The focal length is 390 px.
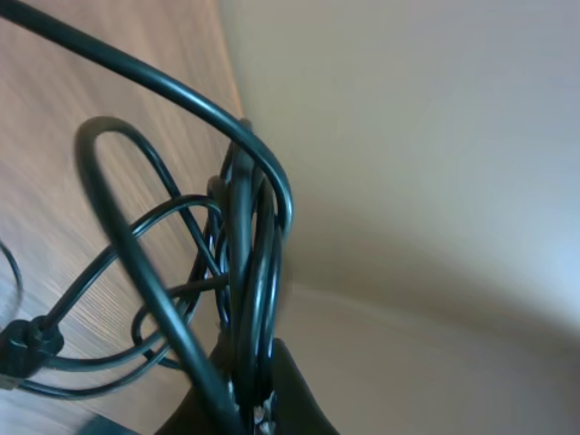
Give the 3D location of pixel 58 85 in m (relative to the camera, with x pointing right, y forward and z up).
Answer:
(-0.180, 0.288, 0.103)

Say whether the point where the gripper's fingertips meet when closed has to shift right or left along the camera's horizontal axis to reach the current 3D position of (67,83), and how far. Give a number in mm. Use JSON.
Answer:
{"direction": "left", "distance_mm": 168}

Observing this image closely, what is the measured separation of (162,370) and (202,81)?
0.39 metres

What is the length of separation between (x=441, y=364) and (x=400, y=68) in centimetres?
71.0

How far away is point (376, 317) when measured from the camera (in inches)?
39.43

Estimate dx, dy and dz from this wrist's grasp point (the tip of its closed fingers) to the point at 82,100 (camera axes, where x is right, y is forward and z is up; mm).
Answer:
(-164, 218, 132)

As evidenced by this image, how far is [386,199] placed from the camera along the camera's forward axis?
0.68 m

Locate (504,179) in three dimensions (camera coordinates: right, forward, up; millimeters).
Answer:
(294, 567, 53)

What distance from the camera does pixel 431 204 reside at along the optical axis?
2.149 feet

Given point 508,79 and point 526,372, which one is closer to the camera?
point 508,79

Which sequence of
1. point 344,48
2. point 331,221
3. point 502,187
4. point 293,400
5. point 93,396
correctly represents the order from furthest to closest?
1. point 331,221
2. point 502,187
3. point 344,48
4. point 93,396
5. point 293,400

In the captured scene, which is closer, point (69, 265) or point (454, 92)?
point (69, 265)

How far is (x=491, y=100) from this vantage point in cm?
47.8

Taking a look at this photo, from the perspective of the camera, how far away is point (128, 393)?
1.491ft

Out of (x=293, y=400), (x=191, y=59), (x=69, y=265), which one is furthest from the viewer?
(x=191, y=59)

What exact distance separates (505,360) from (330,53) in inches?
31.39

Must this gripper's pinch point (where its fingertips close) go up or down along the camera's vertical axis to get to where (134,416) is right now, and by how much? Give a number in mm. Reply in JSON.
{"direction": "down", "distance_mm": 217}

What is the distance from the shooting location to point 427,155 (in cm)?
57.4

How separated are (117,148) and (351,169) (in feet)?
1.27

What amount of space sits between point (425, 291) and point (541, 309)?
0.691 ft

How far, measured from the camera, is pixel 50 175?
0.30 metres

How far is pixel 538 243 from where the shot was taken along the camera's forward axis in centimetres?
65.1

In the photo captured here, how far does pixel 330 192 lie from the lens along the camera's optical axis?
2.325 feet

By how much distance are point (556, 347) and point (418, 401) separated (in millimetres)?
324

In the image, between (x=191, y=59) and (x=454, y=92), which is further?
(x=454, y=92)

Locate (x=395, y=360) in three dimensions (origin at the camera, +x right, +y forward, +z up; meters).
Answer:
(0.244, 0.935, -0.334)

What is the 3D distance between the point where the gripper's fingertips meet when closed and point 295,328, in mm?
940
